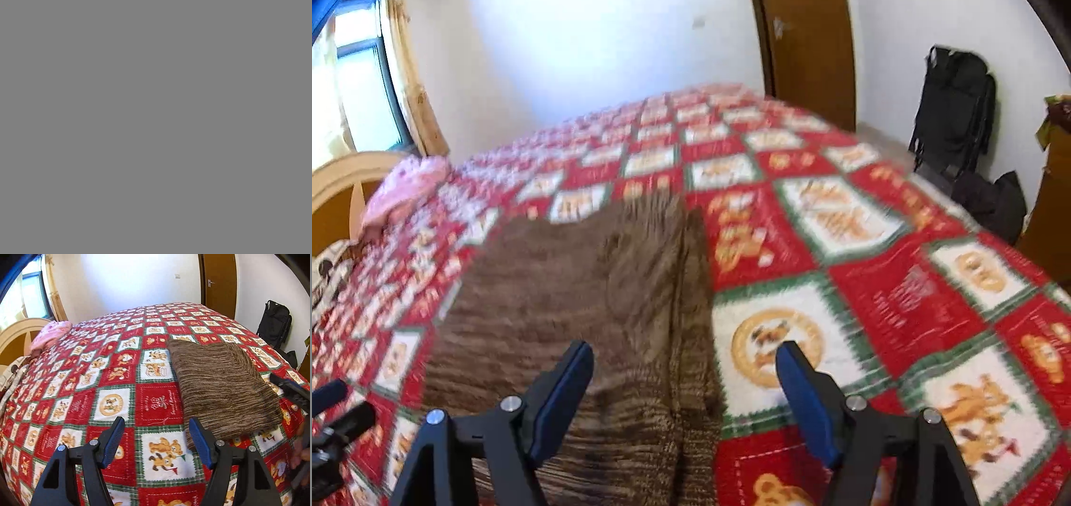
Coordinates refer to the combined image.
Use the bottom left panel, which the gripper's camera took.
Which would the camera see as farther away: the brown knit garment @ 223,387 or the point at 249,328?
The point at 249,328, it's more distant.
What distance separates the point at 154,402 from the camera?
That's 22 centimeters.
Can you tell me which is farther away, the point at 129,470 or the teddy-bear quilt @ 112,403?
I'd go with the teddy-bear quilt @ 112,403.
